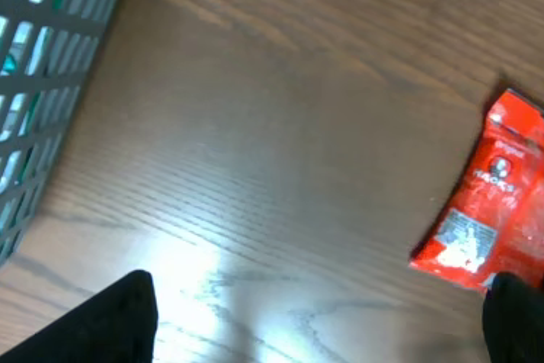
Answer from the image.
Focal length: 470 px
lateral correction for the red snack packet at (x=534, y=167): right
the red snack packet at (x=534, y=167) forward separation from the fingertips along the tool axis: 26 cm
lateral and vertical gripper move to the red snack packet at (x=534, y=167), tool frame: right by 18 cm and down by 12 cm
